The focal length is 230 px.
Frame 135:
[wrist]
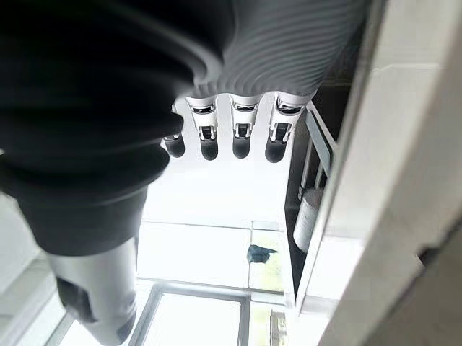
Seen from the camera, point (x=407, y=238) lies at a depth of 19.8 centimetres.
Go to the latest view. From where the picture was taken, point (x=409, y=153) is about 19.9 centimetres away.
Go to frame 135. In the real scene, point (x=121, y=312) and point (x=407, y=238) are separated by 23.2 centimetres, point to point.
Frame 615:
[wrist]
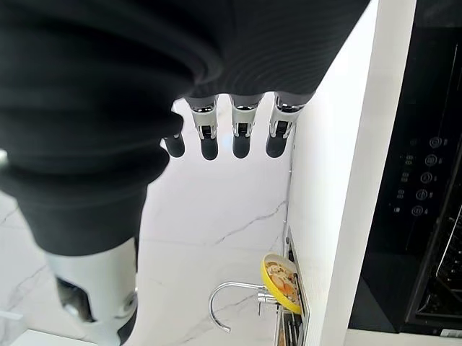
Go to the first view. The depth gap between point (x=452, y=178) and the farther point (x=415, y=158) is 3.1 centimetres.
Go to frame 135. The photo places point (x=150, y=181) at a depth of 6.5 centimetres.
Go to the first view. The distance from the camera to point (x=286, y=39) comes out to 7.5 centimetres.
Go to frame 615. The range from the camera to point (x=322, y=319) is 39.2 centimetres.
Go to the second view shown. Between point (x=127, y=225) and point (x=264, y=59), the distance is 6.4 centimetres.
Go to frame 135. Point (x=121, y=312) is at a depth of 7.5 centimetres.
